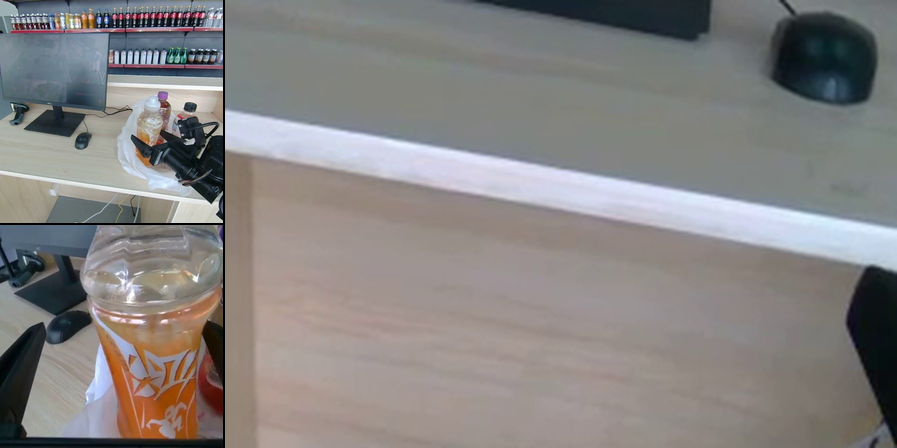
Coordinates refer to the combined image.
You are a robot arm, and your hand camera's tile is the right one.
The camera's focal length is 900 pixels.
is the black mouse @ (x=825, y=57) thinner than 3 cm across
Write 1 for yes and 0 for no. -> 0
